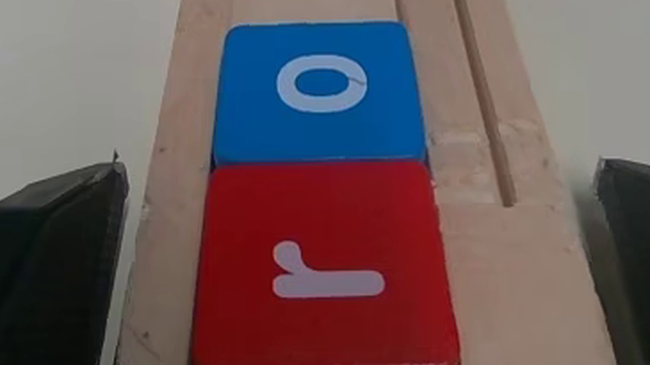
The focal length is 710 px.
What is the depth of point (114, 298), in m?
0.10
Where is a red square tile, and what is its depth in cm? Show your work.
Pixel: (325, 280)
Edges: (200, 275), (446, 275)
Apparent size = 446 - 200 = 246 px
Real size ≈ 3.1 cm
Depth = focal length * real size / apparent size = 710 * 3.1 / 246 = 8.9 cm
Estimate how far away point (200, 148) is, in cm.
11.0
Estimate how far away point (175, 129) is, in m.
0.11
